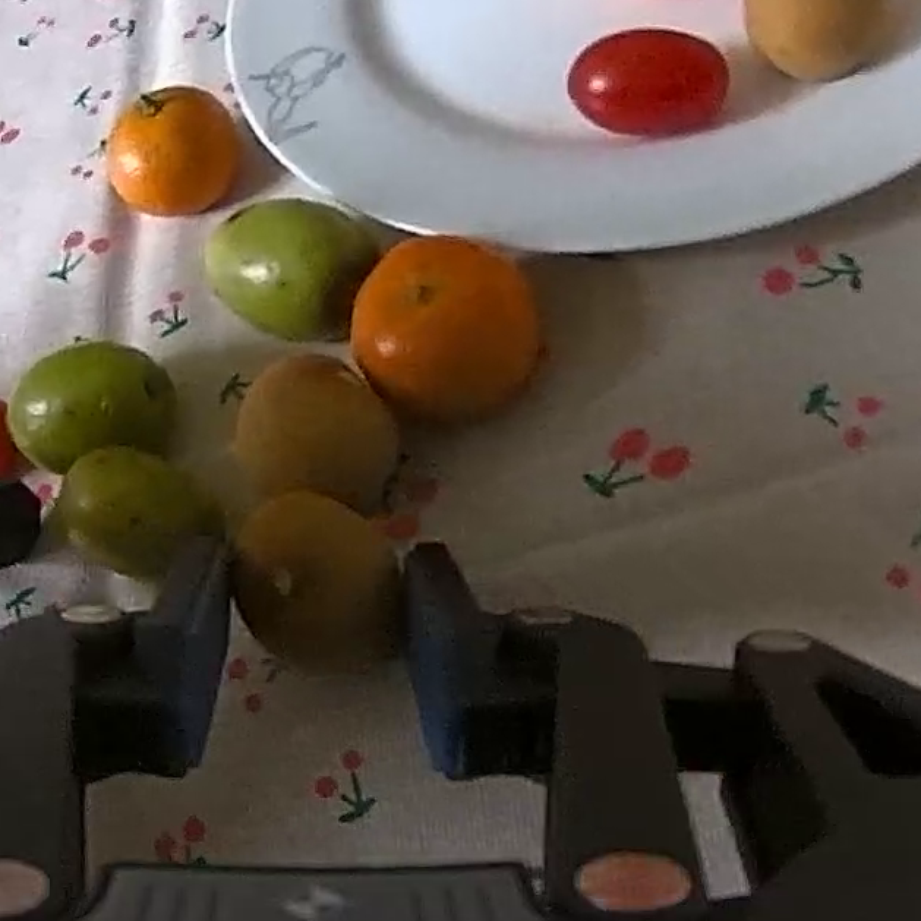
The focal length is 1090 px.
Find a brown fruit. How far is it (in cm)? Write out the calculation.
Pixel: (319, 573)
Opposite edges: (315, 492), (315, 671)
Span in pixels = 671 - 492 = 179 px
Physical span ~ 2.4 cm
Depth = focal length * physical span / span in pixels = 1090 * 2.4 / 179 = 14.6 cm
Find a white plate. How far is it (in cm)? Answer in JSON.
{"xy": [327, 16], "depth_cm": 26.3}
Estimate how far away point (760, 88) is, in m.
0.20
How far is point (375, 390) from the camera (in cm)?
18.7
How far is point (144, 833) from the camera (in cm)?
16.7
